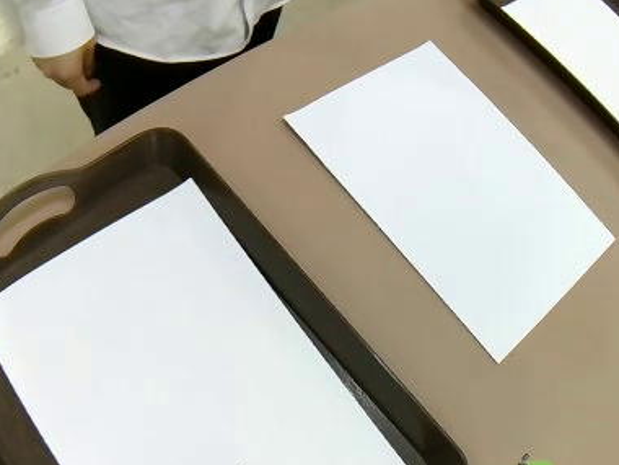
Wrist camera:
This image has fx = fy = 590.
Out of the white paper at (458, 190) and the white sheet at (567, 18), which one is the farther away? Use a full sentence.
Of the white paper at (458, 190) and the white sheet at (567, 18), the camera is farther from the white sheet.

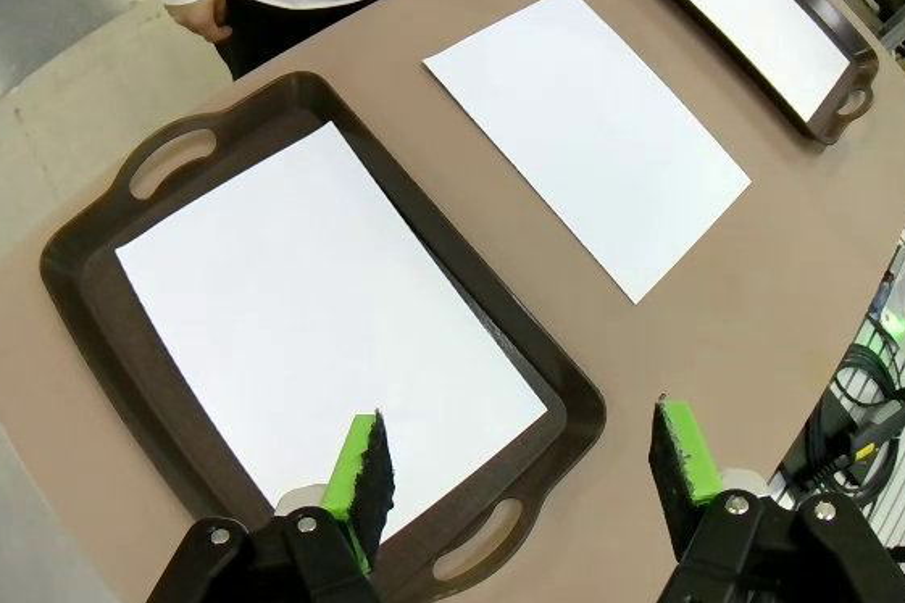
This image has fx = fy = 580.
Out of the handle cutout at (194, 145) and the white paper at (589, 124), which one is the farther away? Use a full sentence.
Of the handle cutout at (194, 145) and the white paper at (589, 124), the camera is farther from the white paper.

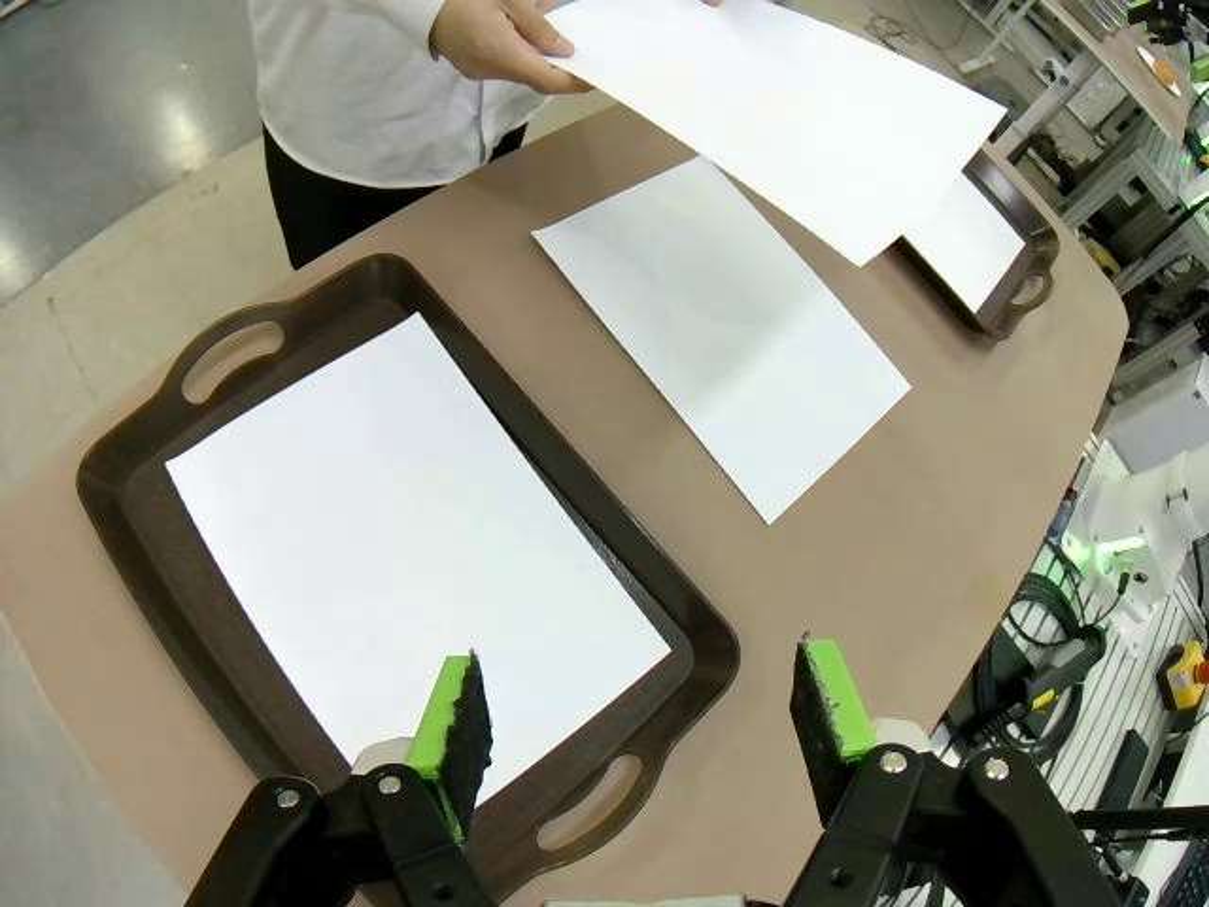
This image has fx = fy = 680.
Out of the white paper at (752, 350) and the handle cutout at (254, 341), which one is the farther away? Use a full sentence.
Of the white paper at (752, 350) and the handle cutout at (254, 341), the camera is farther from the white paper.

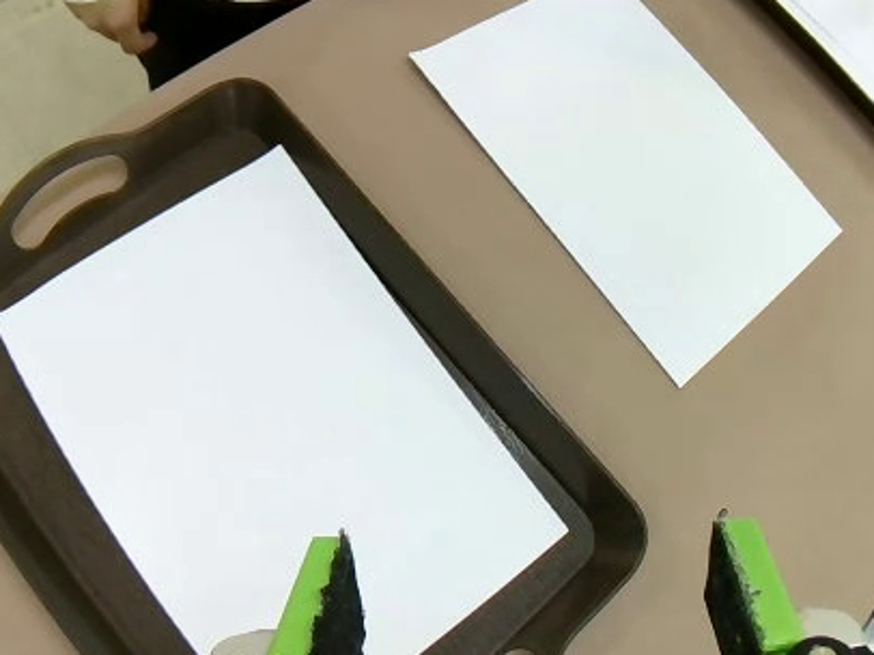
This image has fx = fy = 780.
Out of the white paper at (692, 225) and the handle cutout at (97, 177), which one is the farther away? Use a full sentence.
Of the white paper at (692, 225) and the handle cutout at (97, 177), the camera is farther from the white paper.

